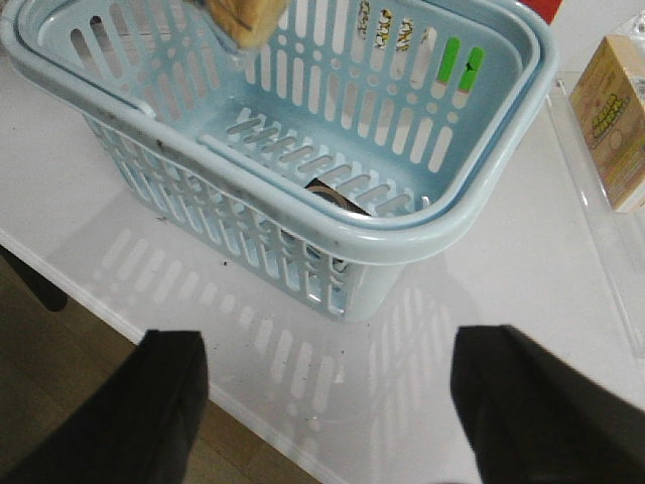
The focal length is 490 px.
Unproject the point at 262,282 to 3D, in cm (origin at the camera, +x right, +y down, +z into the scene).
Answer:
(-4.8, 4.5, 42.2)

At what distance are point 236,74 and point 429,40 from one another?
8.31 inches

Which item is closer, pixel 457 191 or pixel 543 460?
pixel 543 460

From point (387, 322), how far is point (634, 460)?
0.348m

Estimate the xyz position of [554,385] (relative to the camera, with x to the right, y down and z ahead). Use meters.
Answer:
(0.039, 0.026, 0.082)

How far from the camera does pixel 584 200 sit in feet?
1.596

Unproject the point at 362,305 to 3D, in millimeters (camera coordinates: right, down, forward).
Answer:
(31, 54, 356)

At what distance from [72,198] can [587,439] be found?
47.6 centimetres

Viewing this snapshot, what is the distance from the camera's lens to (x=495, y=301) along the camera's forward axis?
423 mm

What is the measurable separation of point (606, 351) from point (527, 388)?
378 mm

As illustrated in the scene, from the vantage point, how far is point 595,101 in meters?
0.505

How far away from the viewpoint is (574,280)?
1.436 ft

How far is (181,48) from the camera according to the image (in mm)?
442

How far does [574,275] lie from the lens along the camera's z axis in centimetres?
44.0

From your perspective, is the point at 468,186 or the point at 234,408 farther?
the point at 234,408

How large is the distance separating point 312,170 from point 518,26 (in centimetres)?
21.9

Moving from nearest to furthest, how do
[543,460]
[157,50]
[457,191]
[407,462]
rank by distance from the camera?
[543,460] < [457,191] < [407,462] < [157,50]

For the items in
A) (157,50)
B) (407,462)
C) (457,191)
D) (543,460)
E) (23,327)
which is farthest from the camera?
(23,327)

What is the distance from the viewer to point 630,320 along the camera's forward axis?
0.419m

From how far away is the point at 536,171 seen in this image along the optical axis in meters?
0.505

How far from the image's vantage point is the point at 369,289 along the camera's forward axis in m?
0.329

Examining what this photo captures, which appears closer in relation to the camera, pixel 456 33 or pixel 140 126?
pixel 140 126
